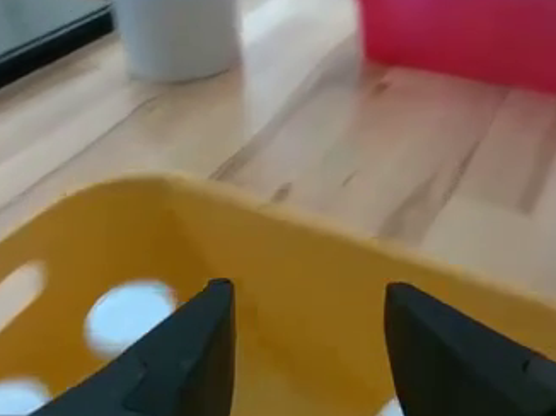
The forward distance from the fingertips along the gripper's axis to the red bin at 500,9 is 29.4 cm.
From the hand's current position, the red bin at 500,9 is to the right.
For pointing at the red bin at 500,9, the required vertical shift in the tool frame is up.
